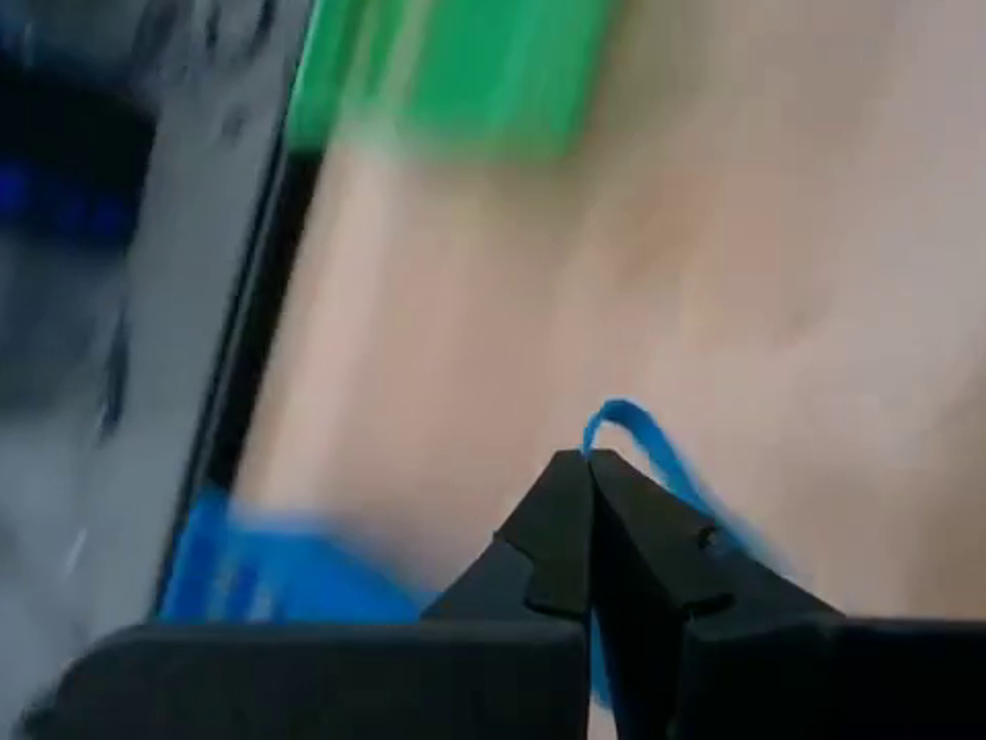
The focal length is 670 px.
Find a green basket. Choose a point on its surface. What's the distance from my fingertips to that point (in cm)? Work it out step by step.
Where the fingertips would meet: at (585, 493), depth ≈ 11.0 cm
Green basket: at (457, 75), depth ≈ 29.5 cm
Forward = object depth - fingertip depth = 29.5 - 11.0 = 18.5 cm
Right of the fingertips ≈ -4.0 cm
Down from the fingertips ≈ -15.3 cm
Straight-line distance = √(forward² + right² + down²) = √(18.5² + (-4.0)² + (-15.3)²) = 24.3 cm
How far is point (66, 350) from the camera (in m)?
2.347
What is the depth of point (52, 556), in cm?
230.0
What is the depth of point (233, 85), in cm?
193.6
